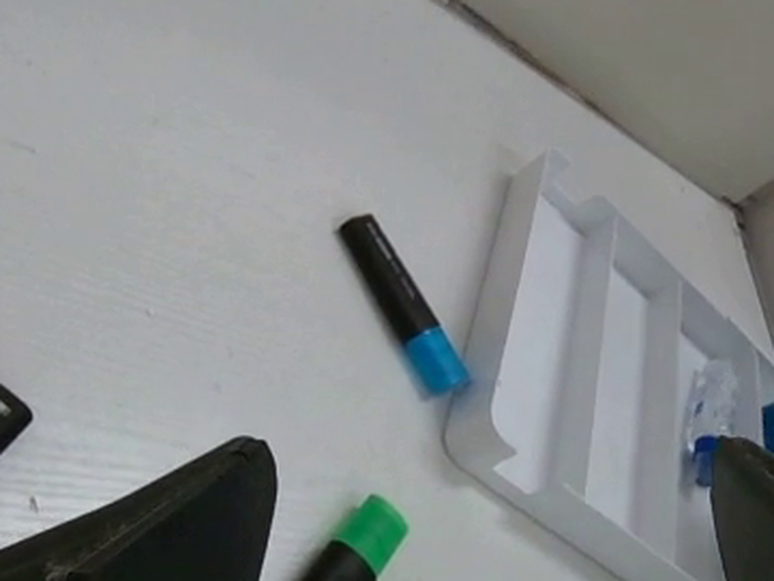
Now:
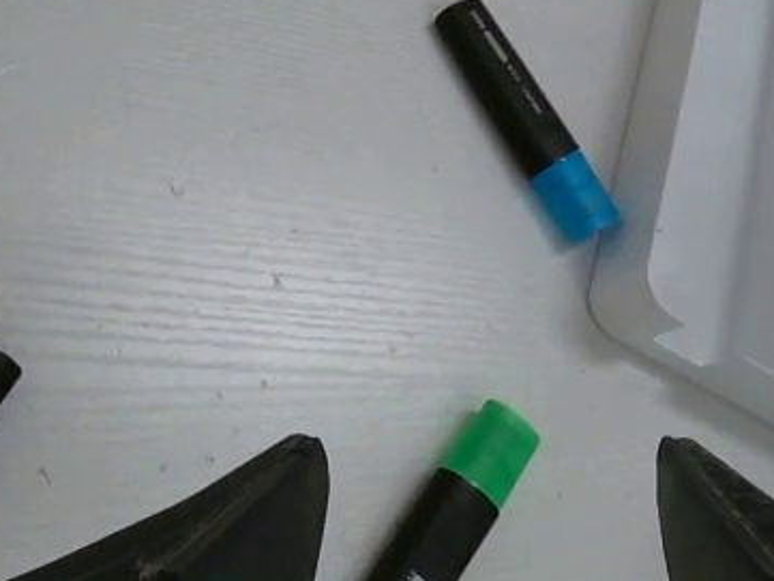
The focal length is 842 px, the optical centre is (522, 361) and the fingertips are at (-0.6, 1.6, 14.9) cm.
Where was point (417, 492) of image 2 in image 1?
[313, 559]
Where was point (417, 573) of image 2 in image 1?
out of view
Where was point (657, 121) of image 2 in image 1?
[496, 314]
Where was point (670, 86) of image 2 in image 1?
[505, 294]
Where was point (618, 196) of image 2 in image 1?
[467, 362]
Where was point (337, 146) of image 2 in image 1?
[266, 302]
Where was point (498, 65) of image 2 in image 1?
[384, 261]
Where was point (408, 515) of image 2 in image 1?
[305, 575]
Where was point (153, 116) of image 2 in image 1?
[138, 262]
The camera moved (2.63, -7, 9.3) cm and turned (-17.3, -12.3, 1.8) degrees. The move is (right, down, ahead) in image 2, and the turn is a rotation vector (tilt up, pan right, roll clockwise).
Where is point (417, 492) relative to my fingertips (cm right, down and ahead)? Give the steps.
Same point in image 1: (313, 559)
Lens distortion: small
Corrected for the turn = (313, 559) rotated by (17.3, 12.3, -1.8) degrees = (504, 302)
Disparity in y = 302 - 492 = -190 px
Pixels from centre = 302 - 361 = -59 px
Depth = (focal length * move down - pixels from centre * move ahead) / disparity = (842 * (-7) - (-59) * 9.3) / (-190) = (-5894 - (-548.7)) / (-190) = -5345.3 / (-190) = 28.1 cm
Right of the camera = (x - centre x) * depth / focal length = (417 - 522) * 28.1 / 842 = -3.5 cm
Down from the camera = (y - centre y) * depth / focal length = (492 - 361) * 28.1 / 842 = 4.4 cm
From the fingertips = (right, down, depth) - fingertips = (-3.5, 4.4, 28.1) - (-0.6, 1.6, 14.9) = (-2.9, 2.8, 13.2) cm
Is that point where the fingertips would close? no
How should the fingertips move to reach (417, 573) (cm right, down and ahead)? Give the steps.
Same point in image 1: out of view, so can't triangulate
Depth ~ 26.5 cm
Right of the camera = (x - centre x) * depth / focal length = (417 - 522) * 26.5 / 842 = -3.3 cm
Down from the camera = (y - centre y) * depth / focal length = (573 - 361) * 26.5 / 842 = 6.7 cm
From the fingertips = (right, down, depth) - fingertips = (-3.3, 6.7, 26.5) - (-0.6, 1.6, 14.9) = (-2.7, 5.1, 11.6) cm
Is that point where the fingertips would close? no
